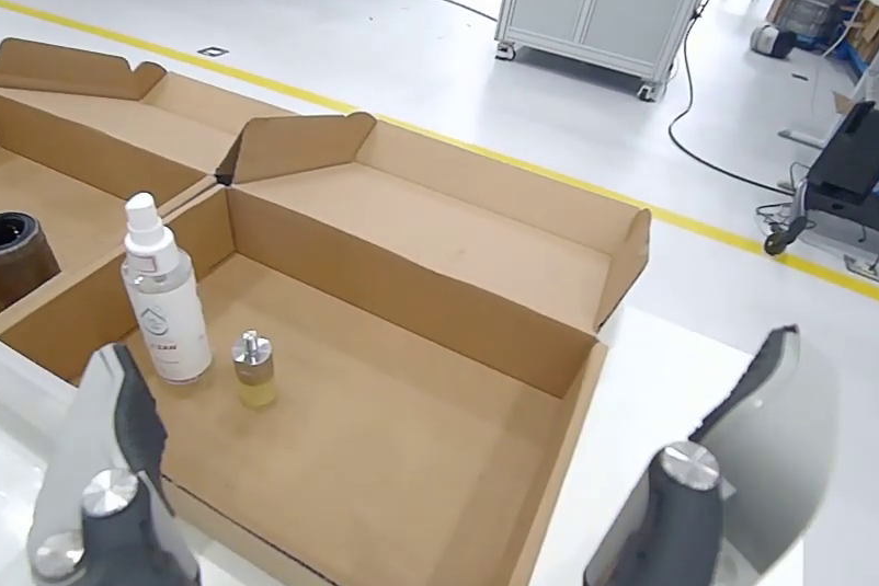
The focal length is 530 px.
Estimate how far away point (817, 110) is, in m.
2.645
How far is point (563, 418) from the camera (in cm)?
33.9
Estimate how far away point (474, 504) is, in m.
0.327
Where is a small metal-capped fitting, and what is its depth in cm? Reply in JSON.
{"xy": [252, 371], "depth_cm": 33.5}
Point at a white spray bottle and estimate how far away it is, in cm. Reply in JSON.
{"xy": [164, 301], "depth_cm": 31.3}
